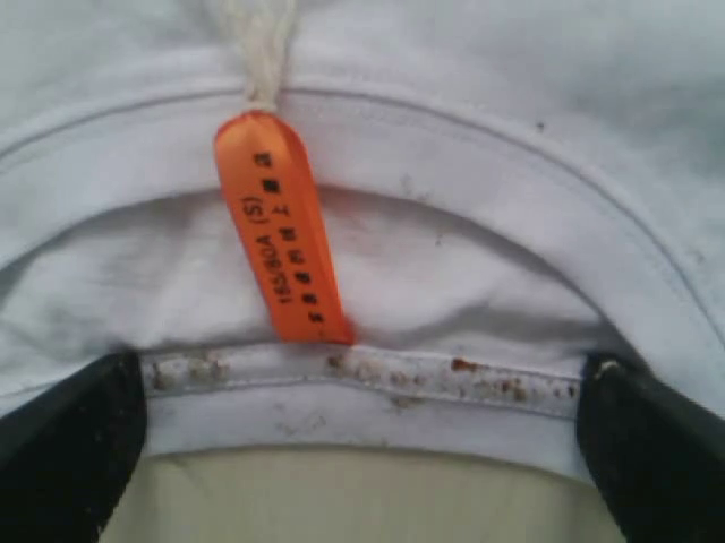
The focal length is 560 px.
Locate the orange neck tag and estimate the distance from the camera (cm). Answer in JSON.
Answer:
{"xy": [283, 238], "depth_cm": 9.2}

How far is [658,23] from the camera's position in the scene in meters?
0.097

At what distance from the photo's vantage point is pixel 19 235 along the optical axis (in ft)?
0.338

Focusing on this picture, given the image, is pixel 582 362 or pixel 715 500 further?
pixel 582 362

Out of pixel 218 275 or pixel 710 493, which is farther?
pixel 218 275

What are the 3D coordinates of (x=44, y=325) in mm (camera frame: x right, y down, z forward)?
(-60, 15, 107)

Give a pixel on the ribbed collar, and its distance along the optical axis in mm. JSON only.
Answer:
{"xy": [363, 389], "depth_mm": 116}

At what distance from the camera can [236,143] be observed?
0.272 ft

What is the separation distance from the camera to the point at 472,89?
0.100 metres

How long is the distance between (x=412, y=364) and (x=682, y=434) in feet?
0.155

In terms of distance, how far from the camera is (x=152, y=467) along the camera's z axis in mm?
122

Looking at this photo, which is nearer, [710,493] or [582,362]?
[710,493]

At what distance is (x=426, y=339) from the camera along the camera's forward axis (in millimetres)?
112

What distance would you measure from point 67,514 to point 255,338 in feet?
0.138

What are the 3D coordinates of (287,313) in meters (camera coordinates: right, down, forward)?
(-0.013, 0.012, 0.102)

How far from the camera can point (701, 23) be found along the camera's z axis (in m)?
0.097

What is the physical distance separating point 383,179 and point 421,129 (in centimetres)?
1.1

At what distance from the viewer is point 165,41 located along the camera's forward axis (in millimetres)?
96

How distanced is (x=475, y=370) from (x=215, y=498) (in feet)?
0.211
